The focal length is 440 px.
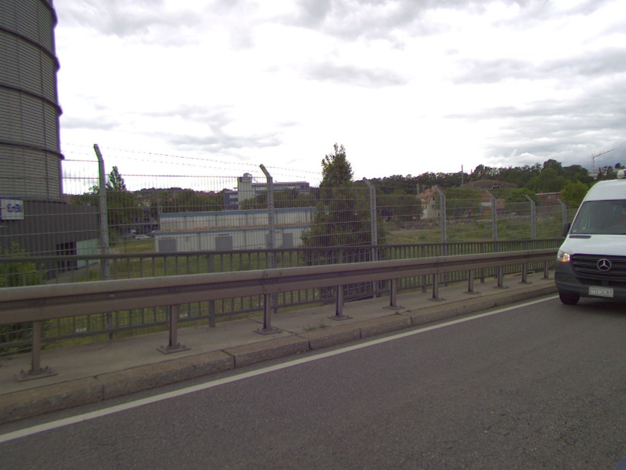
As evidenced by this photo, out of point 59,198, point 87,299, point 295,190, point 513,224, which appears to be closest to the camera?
point 59,198

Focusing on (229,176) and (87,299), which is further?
(87,299)

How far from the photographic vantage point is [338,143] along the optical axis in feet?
38.2

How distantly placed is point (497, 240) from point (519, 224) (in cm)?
197

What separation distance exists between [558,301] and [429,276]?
8.39 ft

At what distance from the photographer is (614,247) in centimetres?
795

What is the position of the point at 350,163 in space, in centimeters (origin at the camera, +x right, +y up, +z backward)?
(100, 186, -1174)

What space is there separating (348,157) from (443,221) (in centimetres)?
306

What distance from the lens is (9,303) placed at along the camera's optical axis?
29.6 meters

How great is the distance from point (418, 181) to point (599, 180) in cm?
391

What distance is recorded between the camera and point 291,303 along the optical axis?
24.6 meters

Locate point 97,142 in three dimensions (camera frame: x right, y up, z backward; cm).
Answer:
(-268, 110, -534)

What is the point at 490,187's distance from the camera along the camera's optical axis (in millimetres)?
12066

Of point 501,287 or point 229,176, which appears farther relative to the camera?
point 501,287

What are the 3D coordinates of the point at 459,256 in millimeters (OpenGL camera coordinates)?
(2876, -407, -8732)

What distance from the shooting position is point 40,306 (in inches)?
1164

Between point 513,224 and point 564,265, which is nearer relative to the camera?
point 564,265

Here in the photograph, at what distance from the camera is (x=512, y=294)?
9.13 meters

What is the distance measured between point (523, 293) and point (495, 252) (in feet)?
3.27

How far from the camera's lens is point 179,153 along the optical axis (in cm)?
604

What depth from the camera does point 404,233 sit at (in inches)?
363

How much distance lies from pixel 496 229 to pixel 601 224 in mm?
2460

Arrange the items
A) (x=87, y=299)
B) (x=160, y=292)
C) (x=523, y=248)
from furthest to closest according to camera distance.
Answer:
(x=87, y=299)
(x=160, y=292)
(x=523, y=248)
